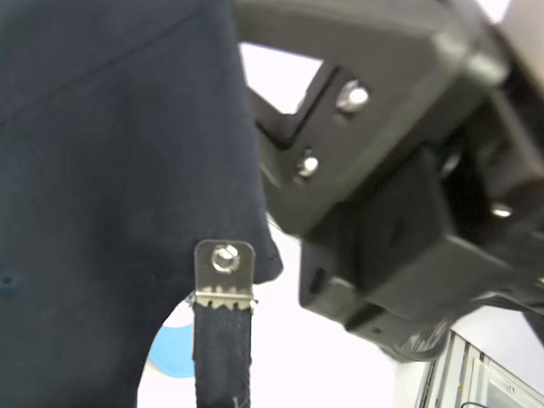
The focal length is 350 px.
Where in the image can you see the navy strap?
(222, 356)

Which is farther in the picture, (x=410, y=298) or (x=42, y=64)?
(x=410, y=298)

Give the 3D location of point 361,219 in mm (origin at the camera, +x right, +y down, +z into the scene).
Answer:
(25, 5, 106)

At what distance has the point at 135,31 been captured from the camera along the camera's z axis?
7.5 centimetres

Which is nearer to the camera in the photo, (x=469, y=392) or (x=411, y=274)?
(x=411, y=274)

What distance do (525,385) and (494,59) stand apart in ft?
2.734

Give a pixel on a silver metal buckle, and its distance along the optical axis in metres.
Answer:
[225, 271], 0.087 metres

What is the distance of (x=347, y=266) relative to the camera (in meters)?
0.098

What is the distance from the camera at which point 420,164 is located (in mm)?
92

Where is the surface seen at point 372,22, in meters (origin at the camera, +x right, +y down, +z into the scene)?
(0.021, -0.036, 0.081)

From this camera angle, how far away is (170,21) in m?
0.077

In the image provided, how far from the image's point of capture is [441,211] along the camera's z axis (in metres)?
0.081

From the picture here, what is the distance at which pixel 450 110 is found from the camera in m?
0.088

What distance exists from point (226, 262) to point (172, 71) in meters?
0.044

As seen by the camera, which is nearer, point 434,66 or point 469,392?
point 434,66

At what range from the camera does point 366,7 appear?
3.37 inches

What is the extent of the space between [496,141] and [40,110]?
3.74 inches

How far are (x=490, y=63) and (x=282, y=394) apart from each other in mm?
495

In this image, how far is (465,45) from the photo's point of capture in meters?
0.082
